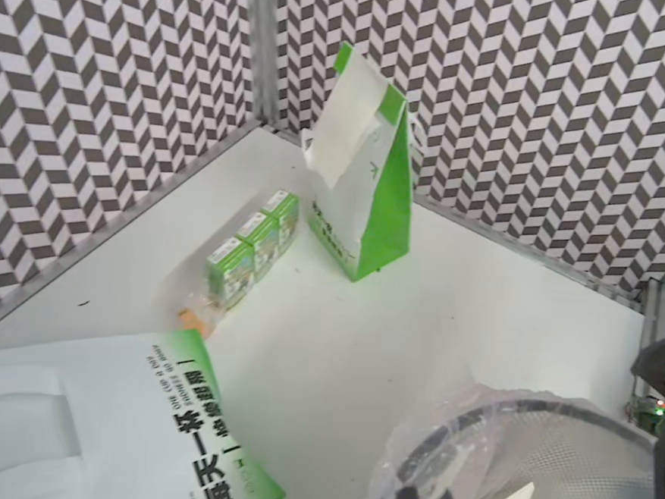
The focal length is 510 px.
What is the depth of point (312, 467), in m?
0.521
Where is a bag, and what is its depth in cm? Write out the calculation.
Position in the image: (354, 149)
Opposite edges: (352, 47), (363, 276)
Size in the image = sqrt((363 - 352)^2 + (276 - 47)^2) = 229 px
Physical size: about 27.9 cm
Depth = focal length * physical size / size in the image = 510 * 27.9 / 229 = 62.1 cm
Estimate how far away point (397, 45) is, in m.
0.738
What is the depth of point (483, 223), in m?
0.848
